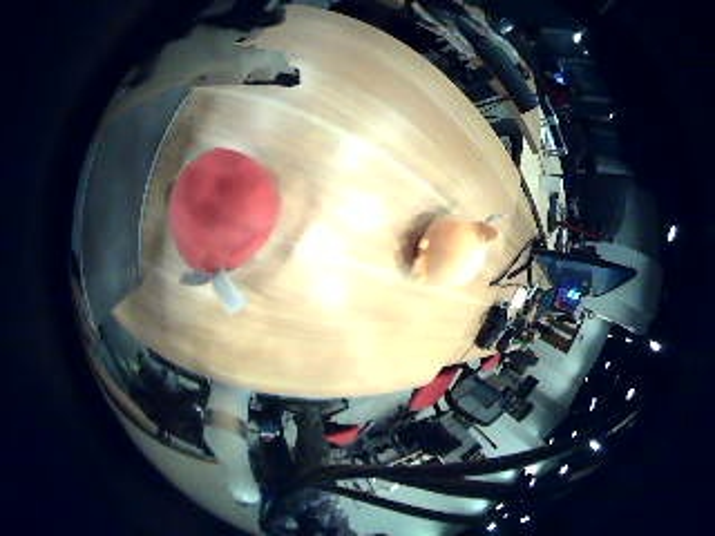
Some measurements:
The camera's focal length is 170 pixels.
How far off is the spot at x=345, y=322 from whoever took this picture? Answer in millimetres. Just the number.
263
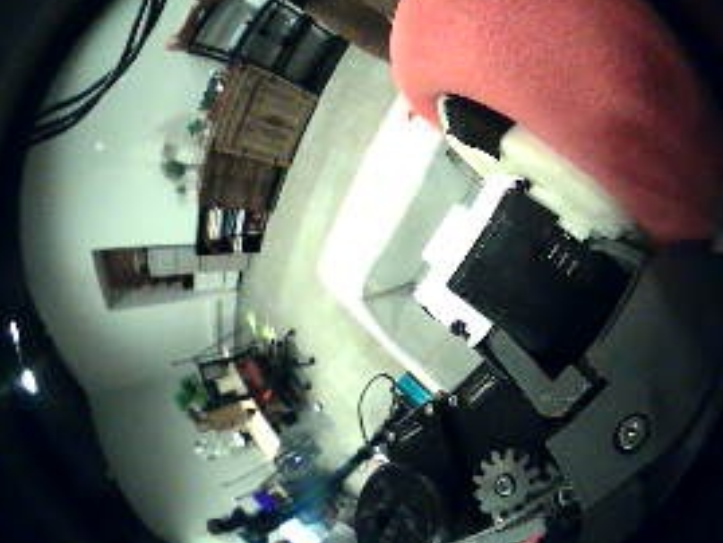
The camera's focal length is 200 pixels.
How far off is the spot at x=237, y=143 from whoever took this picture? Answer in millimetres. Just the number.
1417
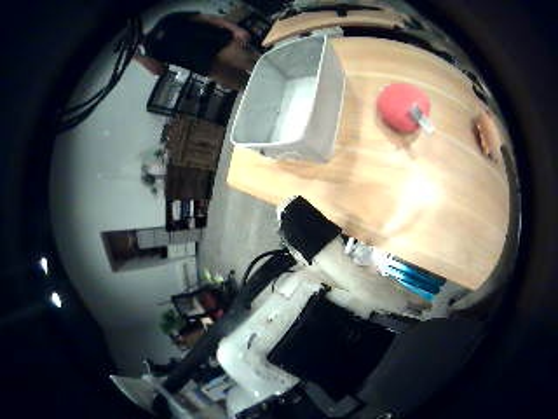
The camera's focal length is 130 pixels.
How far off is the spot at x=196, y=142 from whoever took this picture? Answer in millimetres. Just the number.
1727
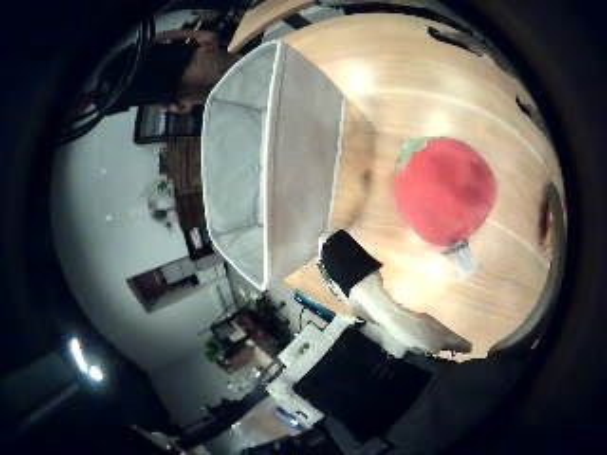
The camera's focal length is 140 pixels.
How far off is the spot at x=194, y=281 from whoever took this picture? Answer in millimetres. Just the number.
2600
